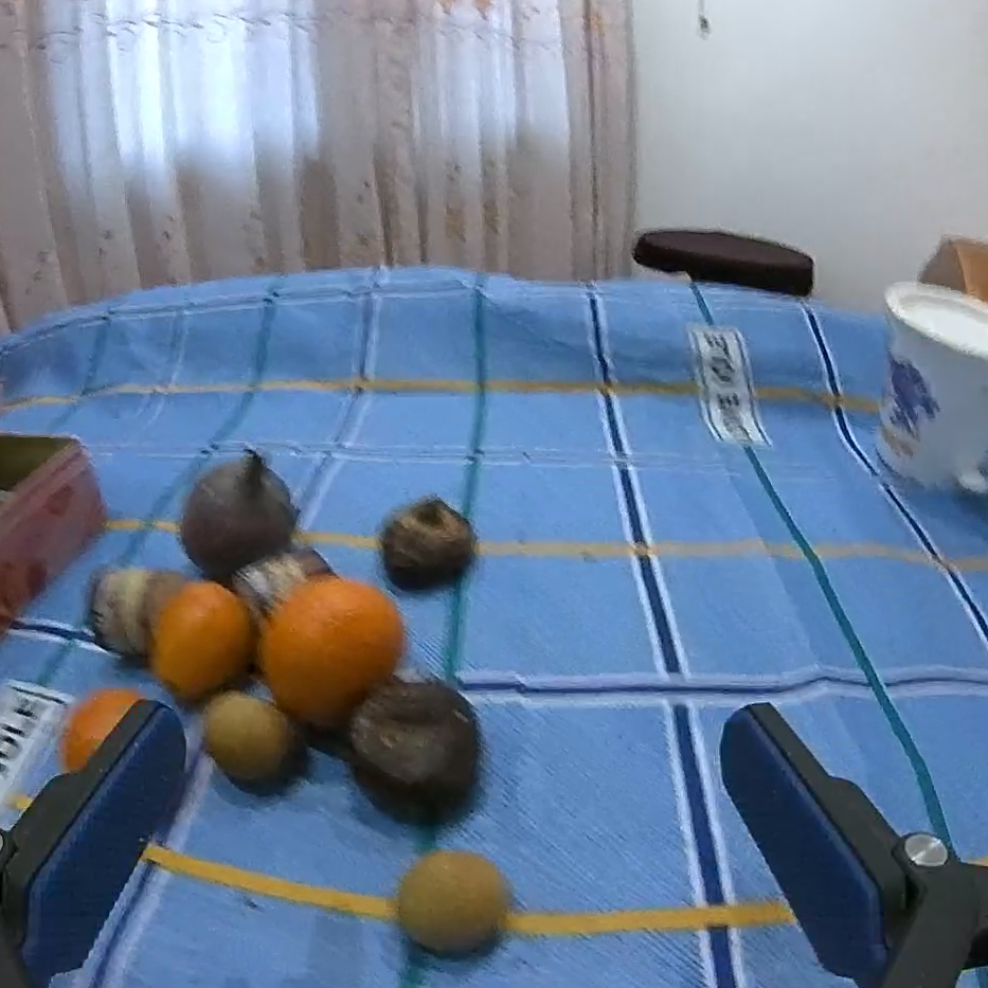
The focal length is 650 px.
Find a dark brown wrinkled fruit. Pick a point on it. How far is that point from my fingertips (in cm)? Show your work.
Where the fingertips would meet: at (455, 699), depth ≈ 12.9 cm
Dark brown wrinkled fruit: at (414, 747), depth ≈ 16.7 cm
Forward = object depth − fingertip depth = 16.7 − 12.9 = 3.8 cm
Right of the fingertips ≈ -1.1 cm
Down from the fingertips ≈ 2.4 cm
Distance = √(forward² + right² + down²) = √(3.8² + (-1.1)² + 2.4²) = 4.6 cm
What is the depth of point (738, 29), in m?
1.69
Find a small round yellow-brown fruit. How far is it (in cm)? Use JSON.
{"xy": [451, 903], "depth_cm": 12.9}
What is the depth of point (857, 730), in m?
0.17
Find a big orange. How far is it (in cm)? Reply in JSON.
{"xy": [329, 651], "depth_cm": 17.8}
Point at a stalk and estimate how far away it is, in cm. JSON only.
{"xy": [237, 514], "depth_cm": 24.0}
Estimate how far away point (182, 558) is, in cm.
27.3
